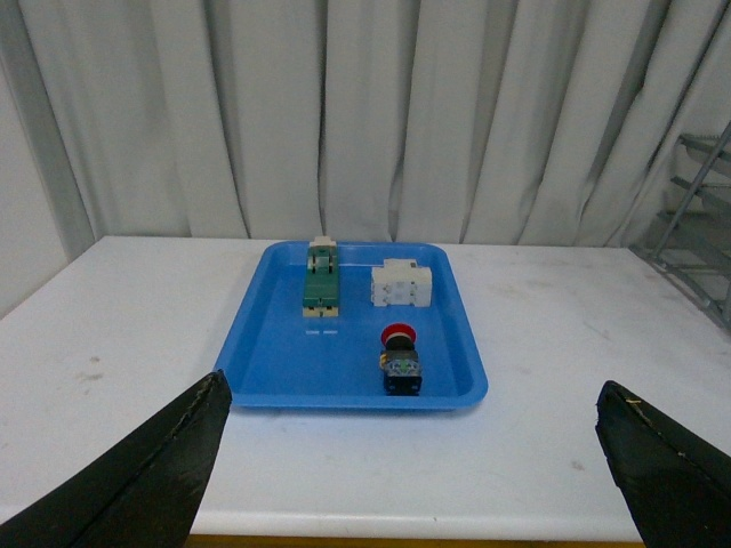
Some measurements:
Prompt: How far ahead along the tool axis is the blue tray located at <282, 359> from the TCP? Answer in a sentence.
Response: Depth-wise, along the approach, the blue tray located at <282, 359> lies in front of the fingers by 30.9 cm.

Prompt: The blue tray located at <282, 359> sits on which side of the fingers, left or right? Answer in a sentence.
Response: Measured against the claw, the blue tray located at <282, 359> lies left.

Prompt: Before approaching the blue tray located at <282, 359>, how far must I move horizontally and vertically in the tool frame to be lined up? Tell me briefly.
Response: Shift 9.8 cm left and 25.1 cm down.

